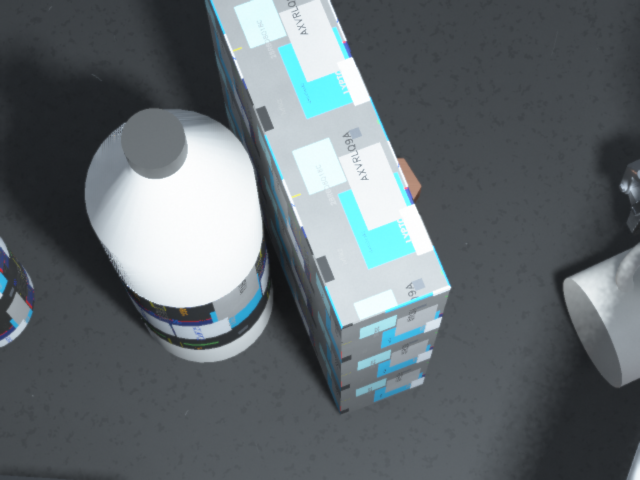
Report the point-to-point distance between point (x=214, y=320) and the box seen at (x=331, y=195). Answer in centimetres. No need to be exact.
about 17 cm
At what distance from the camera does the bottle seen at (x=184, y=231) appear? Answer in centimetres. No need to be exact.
about 77 cm
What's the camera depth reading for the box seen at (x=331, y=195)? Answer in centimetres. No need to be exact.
about 77 cm
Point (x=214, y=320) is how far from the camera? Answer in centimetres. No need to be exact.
about 91 cm
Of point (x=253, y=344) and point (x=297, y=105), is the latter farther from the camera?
no
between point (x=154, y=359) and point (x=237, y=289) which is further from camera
point (x=154, y=359)
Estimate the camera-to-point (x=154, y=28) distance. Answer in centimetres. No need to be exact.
about 108 cm
